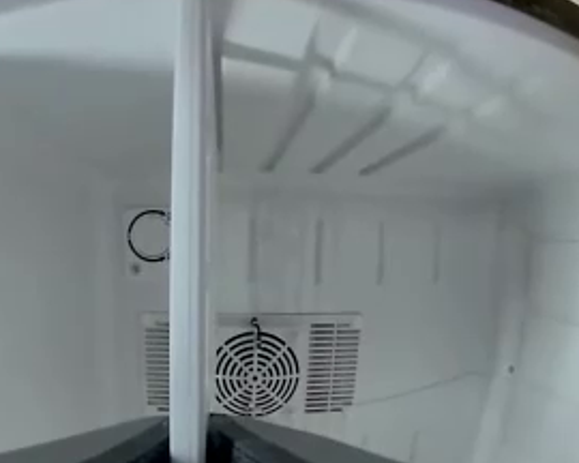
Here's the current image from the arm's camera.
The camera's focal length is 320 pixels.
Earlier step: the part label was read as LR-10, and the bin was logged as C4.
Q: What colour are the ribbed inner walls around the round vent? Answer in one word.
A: White
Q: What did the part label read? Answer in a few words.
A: LR-10
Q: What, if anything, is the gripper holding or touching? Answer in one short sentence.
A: The gripper seems to be holding a thin, pale panel seen edge-on.
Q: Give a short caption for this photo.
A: Inside an empty white fridge or freezer compartment
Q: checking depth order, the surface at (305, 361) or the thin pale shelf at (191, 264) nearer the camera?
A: The thin pale shelf at (191, 264)
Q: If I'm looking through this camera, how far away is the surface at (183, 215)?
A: 87 mm
